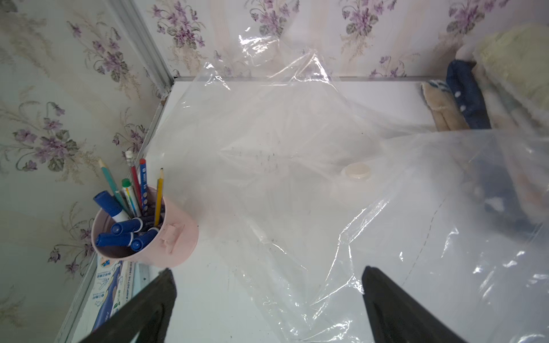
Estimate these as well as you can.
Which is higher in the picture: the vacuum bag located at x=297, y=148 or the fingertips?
the vacuum bag located at x=297, y=148
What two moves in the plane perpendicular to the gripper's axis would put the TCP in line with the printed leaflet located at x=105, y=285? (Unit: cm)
left by 23.6 centimetres / down by 17.0 centimetres
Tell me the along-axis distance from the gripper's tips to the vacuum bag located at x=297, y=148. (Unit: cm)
32.7 centimetres
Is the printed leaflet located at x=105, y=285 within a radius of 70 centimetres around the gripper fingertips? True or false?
true
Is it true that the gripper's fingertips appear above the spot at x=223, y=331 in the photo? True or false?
true
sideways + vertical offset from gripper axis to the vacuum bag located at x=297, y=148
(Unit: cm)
right by 5.4 centimetres / down by 6.1 centimetres
